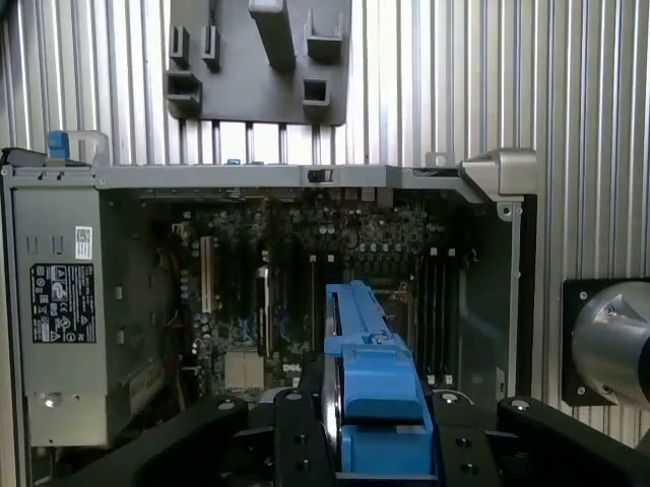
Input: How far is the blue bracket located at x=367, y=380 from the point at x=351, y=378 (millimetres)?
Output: 4 mm.
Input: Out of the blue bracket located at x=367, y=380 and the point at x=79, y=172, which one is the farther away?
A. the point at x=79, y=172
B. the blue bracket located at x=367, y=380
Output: A
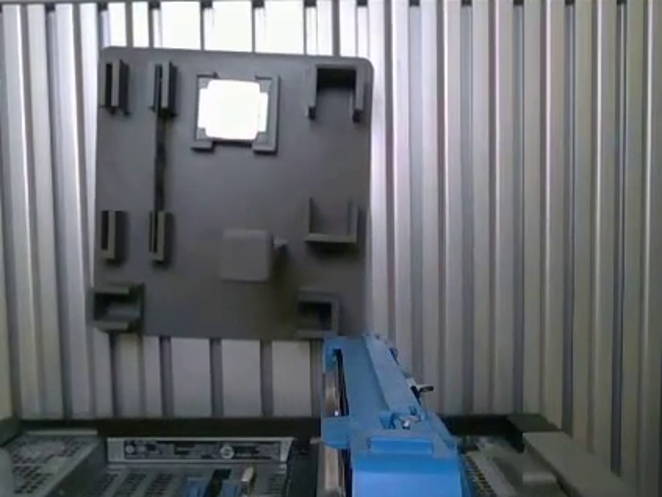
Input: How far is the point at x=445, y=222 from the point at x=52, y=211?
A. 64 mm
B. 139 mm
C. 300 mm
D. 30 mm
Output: C
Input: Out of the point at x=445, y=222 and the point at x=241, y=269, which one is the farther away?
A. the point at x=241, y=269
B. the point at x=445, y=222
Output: B
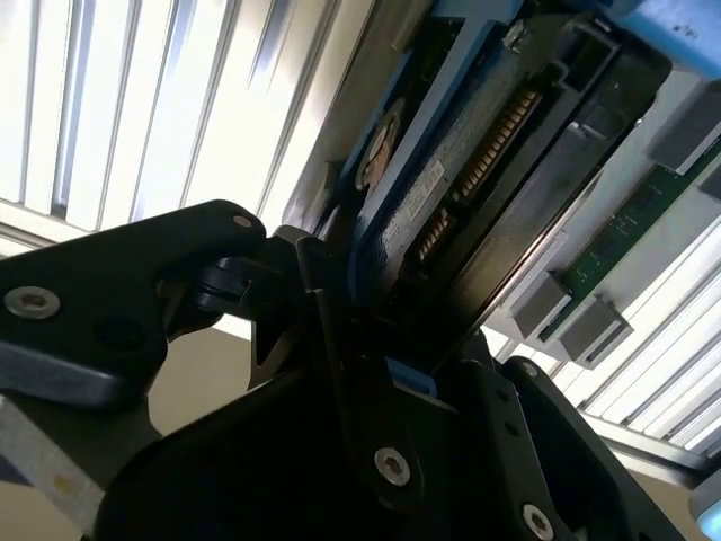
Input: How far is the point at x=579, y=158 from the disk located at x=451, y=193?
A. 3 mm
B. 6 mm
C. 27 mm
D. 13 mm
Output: C
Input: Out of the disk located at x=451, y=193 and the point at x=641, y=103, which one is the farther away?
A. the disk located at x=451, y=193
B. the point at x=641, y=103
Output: A
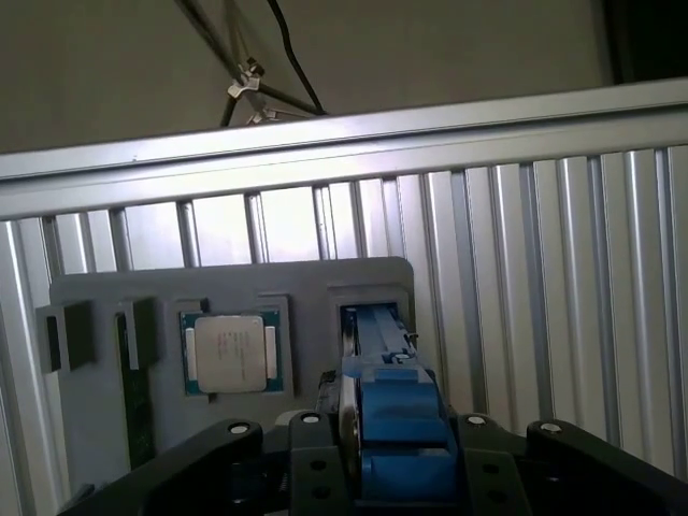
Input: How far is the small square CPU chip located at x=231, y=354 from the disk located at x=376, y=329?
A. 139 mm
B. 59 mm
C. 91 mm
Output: C
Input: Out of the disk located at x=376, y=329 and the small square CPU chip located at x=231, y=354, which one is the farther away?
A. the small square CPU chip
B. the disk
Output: A
